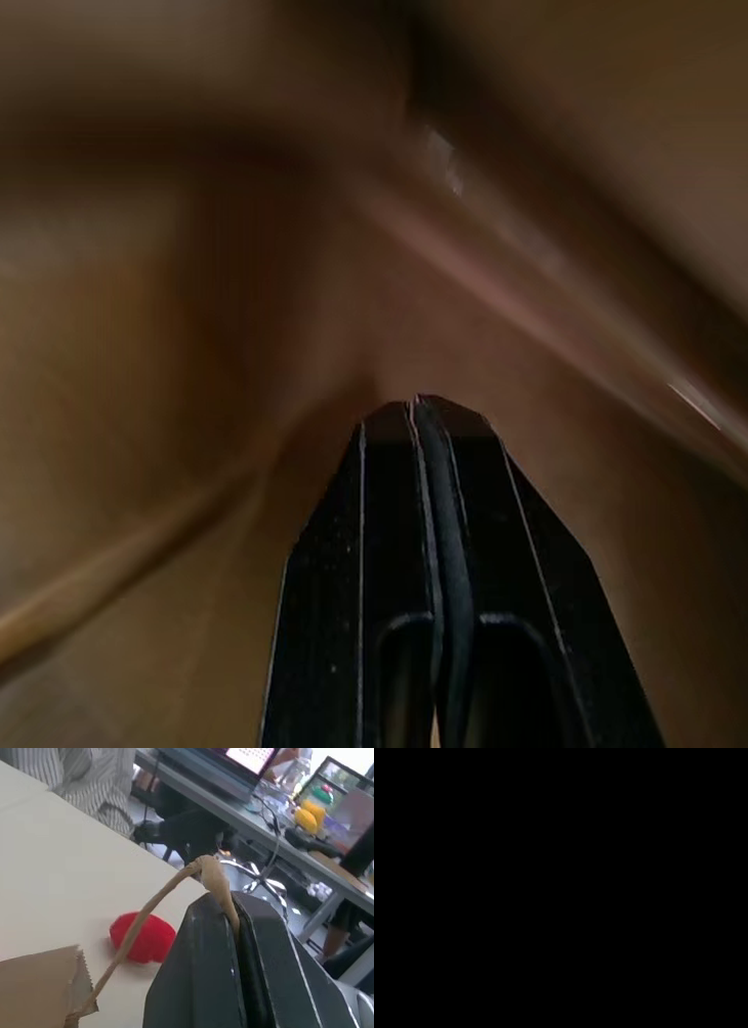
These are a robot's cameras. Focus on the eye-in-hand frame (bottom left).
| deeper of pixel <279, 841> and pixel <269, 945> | Pixel <279, 841> |
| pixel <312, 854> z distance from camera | 122.7 cm |
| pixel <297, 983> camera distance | 6.4 cm |
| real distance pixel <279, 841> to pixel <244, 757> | 36.2 cm |
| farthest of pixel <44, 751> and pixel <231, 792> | Pixel <231, 792> |
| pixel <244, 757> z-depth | 136.7 cm |
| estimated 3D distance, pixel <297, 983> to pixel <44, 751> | 85.5 cm |
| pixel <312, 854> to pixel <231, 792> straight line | 30.8 cm |
